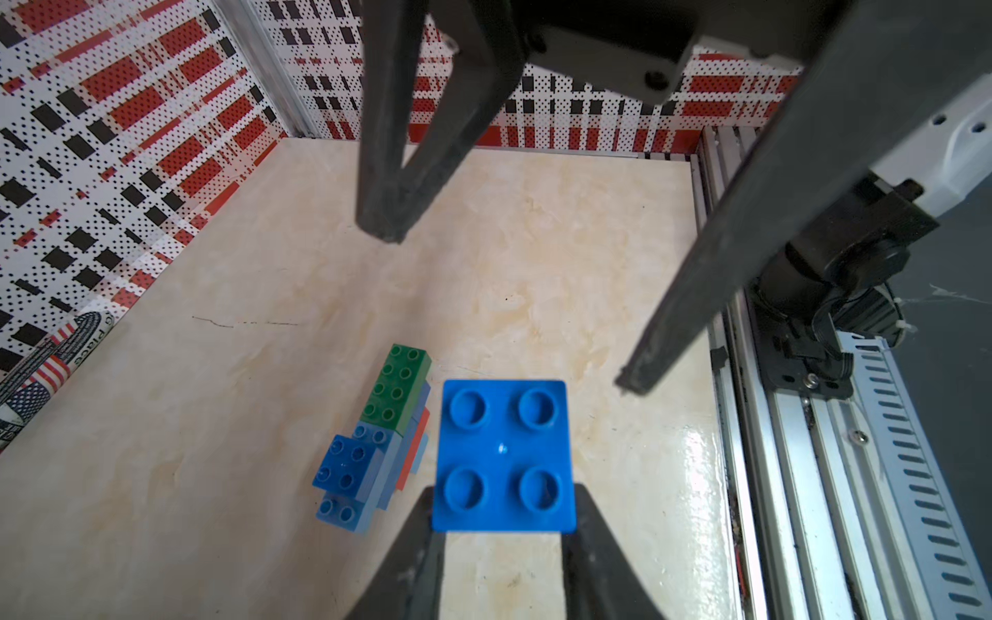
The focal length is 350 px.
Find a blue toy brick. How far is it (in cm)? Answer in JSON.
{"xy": [504, 448], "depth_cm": 8.3}
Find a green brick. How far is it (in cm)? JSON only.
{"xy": [394, 397], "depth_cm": 27.2}
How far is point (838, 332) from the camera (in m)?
0.342
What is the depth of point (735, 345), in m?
0.358
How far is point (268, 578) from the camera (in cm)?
28.3
